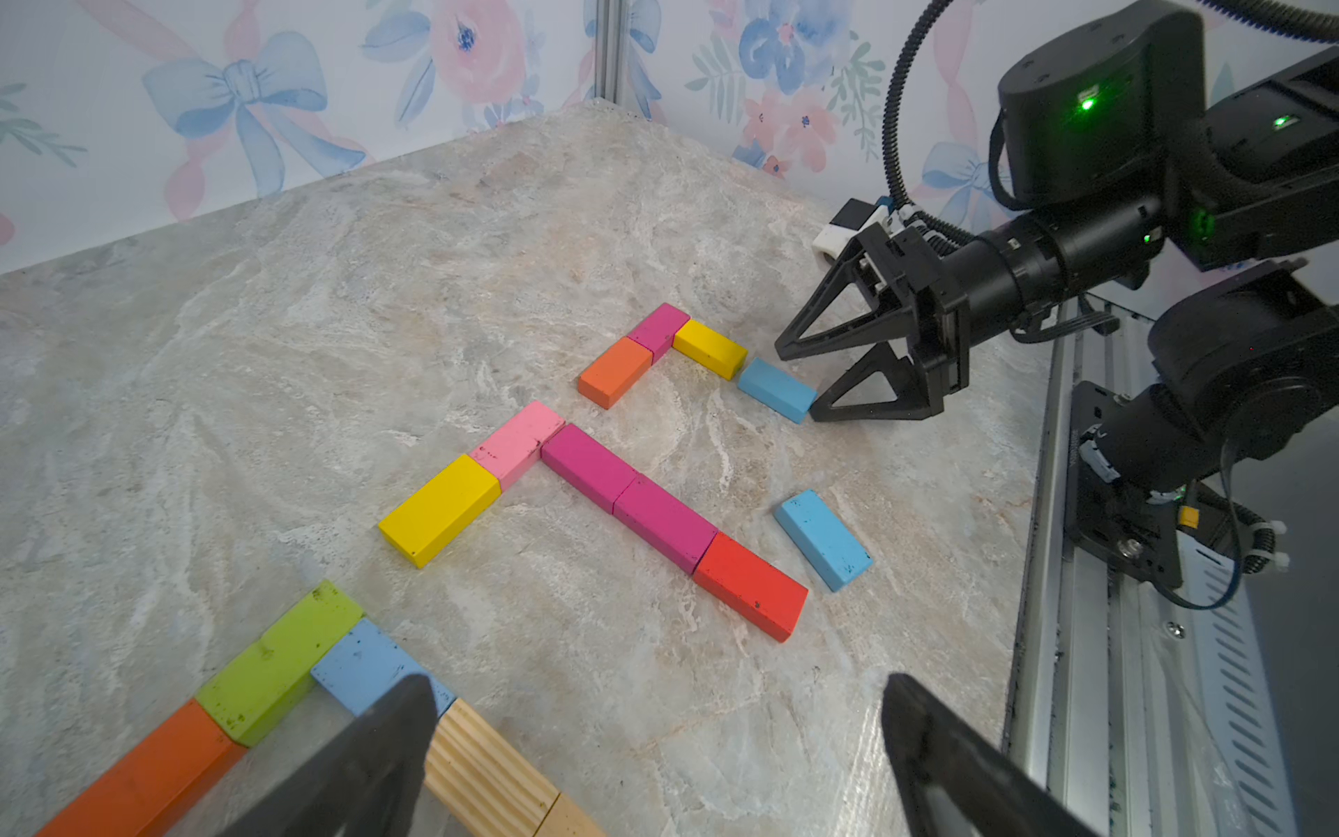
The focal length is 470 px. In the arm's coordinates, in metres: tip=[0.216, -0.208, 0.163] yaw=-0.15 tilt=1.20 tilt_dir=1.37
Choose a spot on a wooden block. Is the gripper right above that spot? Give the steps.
Wooden block: at (164, 774)
Where the gripper would land: (618, 788)
Offset right in the picture ≈ -0.178 m
Offset up in the picture ≈ 0.000 m
Picture right, in the arm's axes = (cos(yaw), sin(yaw)) = (cos(-0.15), sin(-0.15)) = (0.989, -0.149)
Picture up, in the arm's axes = (-sin(yaw), cos(yaw)) = (0.149, 0.989)
Move = offset right × picture right + offset up × picture up = -0.178 × (0.989, -0.149) + 0.000 × (0.149, 0.989) = (-0.176, 0.027) m
New position = tip + move = (0.216, -0.208) + (-0.176, 0.027) = (0.040, -0.181) m
Distance to move = √((-0.176)² + 0.027²) = 0.178 m
Lined up (within 0.02 m)? 0.178 ≥ 0.02, so no
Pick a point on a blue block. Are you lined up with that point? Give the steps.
Blue block: at (806, 518)
Where the gripper would land: (618, 788)
Offset right in the picture ≈ 0.112 m
Offset up in the picture ≈ 0.129 m
Picture right, in the arm's axes = (cos(yaw), sin(yaw)) = (cos(-0.15), sin(-0.15)) = (0.989, -0.149)
Picture up, in the arm's axes = (-sin(yaw), cos(yaw)) = (0.149, 0.989)
Move = offset right × picture right + offset up × picture up = 0.112 × (0.989, -0.149) + 0.129 × (0.149, 0.989) = (0.130, 0.111) m
New position = tip + move = (0.216, -0.208) + (0.130, 0.111) = (0.346, -0.097) m
Distance to move = √(0.130² + 0.111²) = 0.171 m
Lined up (within 0.02 m)? 0.171 ≥ 0.02, so no
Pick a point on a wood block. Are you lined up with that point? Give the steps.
Wood block: at (248, 695)
Where the gripper would land: (618, 788)
Offset right in the picture ≈ -0.162 m
Offset up in the picture ≈ 0.027 m
Picture right, in the arm's axes = (cos(yaw), sin(yaw)) = (cos(-0.15), sin(-0.15)) = (0.989, -0.149)
Picture up, in the arm's axes = (-sin(yaw), cos(yaw)) = (0.149, 0.989)
Move = offset right × picture right + offset up × picture up = -0.162 × (0.989, -0.149) + 0.027 × (0.149, 0.989) = (-0.156, 0.051) m
New position = tip + move = (0.216, -0.208) + (-0.156, 0.051) = (0.060, -0.157) m
Distance to move = √((-0.156)² + 0.051²) = 0.164 m
Lined up (within 0.02 m)? 0.164 ≥ 0.02, so no
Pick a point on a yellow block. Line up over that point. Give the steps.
Yellow block: at (434, 515)
Where the gripper would land: (618, 788)
Offset right in the picture ≈ -0.110 m
Offset up in the picture ≈ 0.114 m
Picture right, in the arm's axes = (cos(yaw), sin(yaw)) = (cos(-0.15), sin(-0.15)) = (0.989, -0.149)
Picture up, in the arm's axes = (-sin(yaw), cos(yaw)) = (0.149, 0.989)
Move = offset right × picture right + offset up × picture up = -0.110 × (0.989, -0.149) + 0.114 × (0.149, 0.989) = (-0.092, 0.129) m
New position = tip + move = (0.216, -0.208) + (-0.092, 0.129) = (0.124, -0.079) m
Distance to move = √((-0.092)² + 0.129²) = 0.158 m
Lined up before moving (within 0.02 m)? 0.158 ≥ 0.02, so no
